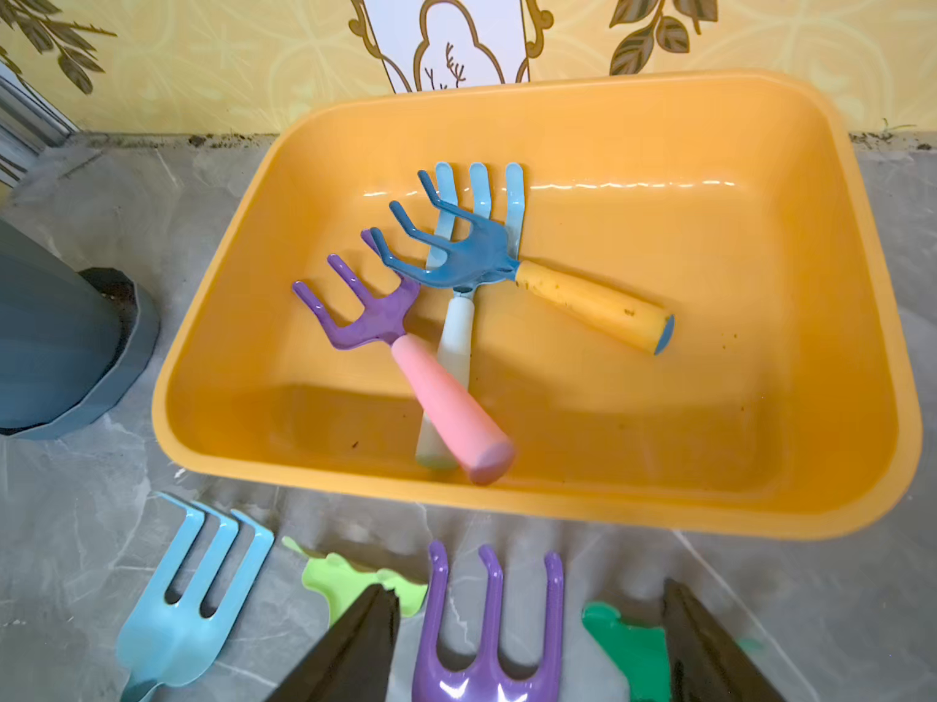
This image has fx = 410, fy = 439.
If this image were projected onto a thin screen and watched from in front of the screen, would the dark green rake at pixel x=624, y=642 appear to the left or right of the pink handle at pixel x=452, y=408? -> Right
The gripper is over the dark green rake at pixel x=624, y=642 and must go to the pink handle at pixel x=452, y=408. Which way across the image should it move, right or left? -> Left
Suppose the image is rotated 180 degrees. Which of the light blue fork at pixel x=477, y=190 or the yellow handle at pixel x=594, y=306 would end up nearer the top edge? -> The yellow handle
Was the camera aimed too far right to have the orange storage box at pixel x=745, y=319 centred? -> No
A laser rangefinder at the camera fires one pulse that strikes both the dark green rake at pixel x=624, y=642 and the light blue fork at pixel x=477, y=190. Does the reflection off the dark green rake at pixel x=624, y=642 come back earlier? -> Yes
